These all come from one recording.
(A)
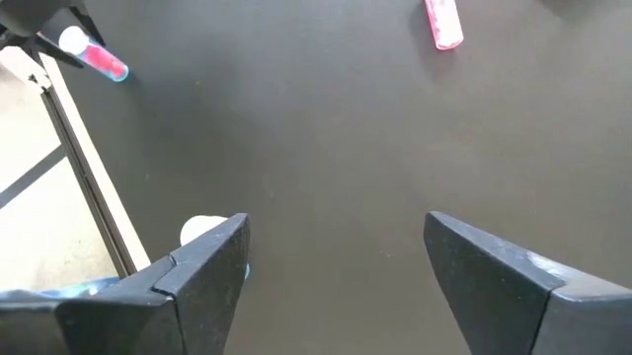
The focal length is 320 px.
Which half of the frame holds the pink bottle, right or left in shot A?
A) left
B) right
B) right
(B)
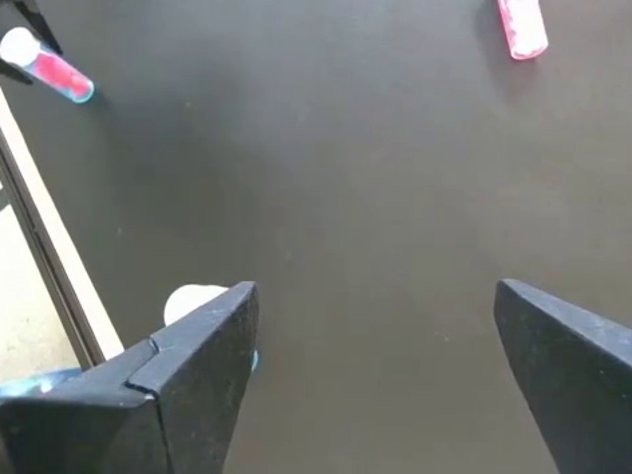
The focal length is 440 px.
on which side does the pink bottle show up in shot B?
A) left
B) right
B) right
